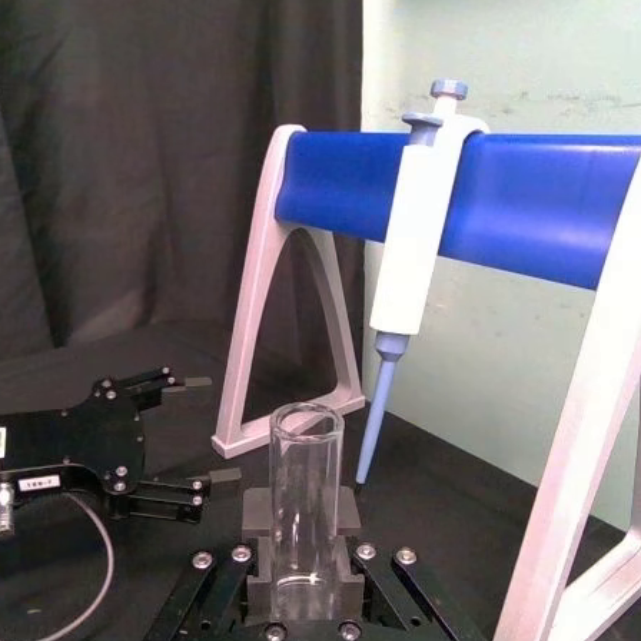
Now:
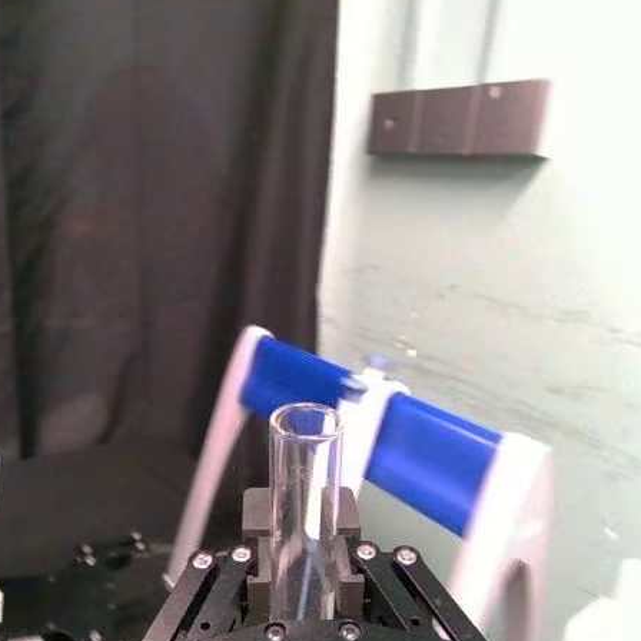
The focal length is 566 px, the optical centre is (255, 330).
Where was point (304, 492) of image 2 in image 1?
moved
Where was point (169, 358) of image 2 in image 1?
[200, 228]
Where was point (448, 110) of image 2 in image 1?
out of view
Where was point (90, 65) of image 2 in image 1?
out of view
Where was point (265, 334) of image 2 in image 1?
[298, 129]
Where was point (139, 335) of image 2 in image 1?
[163, 203]
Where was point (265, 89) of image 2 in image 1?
out of view
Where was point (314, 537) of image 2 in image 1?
moved
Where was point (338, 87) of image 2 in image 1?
out of view
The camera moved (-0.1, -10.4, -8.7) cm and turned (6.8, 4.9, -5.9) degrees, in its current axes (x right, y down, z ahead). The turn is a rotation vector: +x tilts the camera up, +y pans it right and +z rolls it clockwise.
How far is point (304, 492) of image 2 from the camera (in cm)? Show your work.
In image 1: it moved, so can't triangulate
Depth ≈ 13.2 cm
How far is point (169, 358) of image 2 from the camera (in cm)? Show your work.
In image 1: (200, 228)
Lens distortion: small
With the camera's turn undone = (200, 228) rotated by (-6.8, -4.9, 5.9) degrees = (159, 288)
Shift in y = 288 - 358 = -70 px
Pixels from centre = 288 - 330 = -42 px
Depth = (focal length * move down - pixels from centre * move ahead) / shift = (566 * (-10.4) - (-42) * (-8.7)) / (-70) = (-5886.4 - 365.4) / (-70) = -6251.8 / (-70) = 89.3 cm
